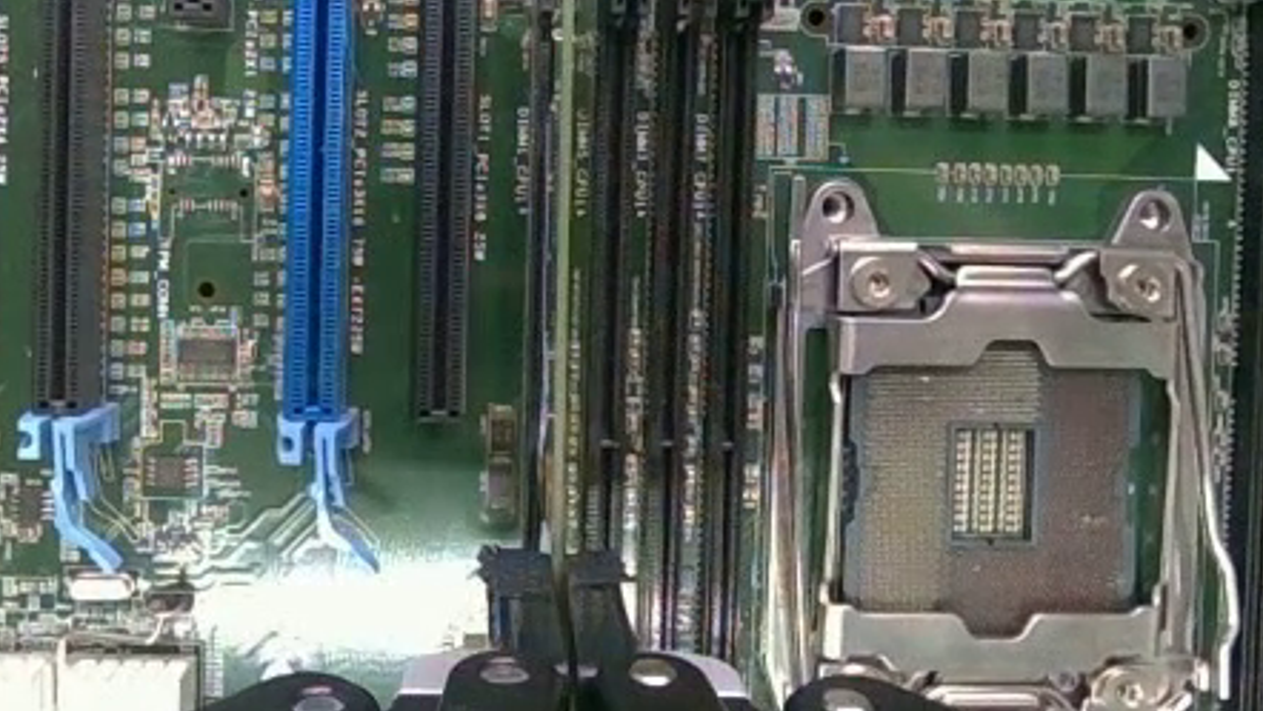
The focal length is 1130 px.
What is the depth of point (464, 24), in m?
0.189
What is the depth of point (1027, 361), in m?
0.192
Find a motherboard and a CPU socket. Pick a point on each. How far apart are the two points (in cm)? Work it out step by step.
Motherboard: pixel (267, 127), depth ≈ 19.1 cm
CPU socket: pixel (1015, 555), depth ≈ 19.4 cm
Difference in the image plane ≈ 14.9 cm
Depth difference = 19.4 − 19.1 = 0.3 cm
Total distance = √(difference in the image plane² + depth difference²) = √(14.9² + 0.3²) = 14.9 cm
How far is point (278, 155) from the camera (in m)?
0.191
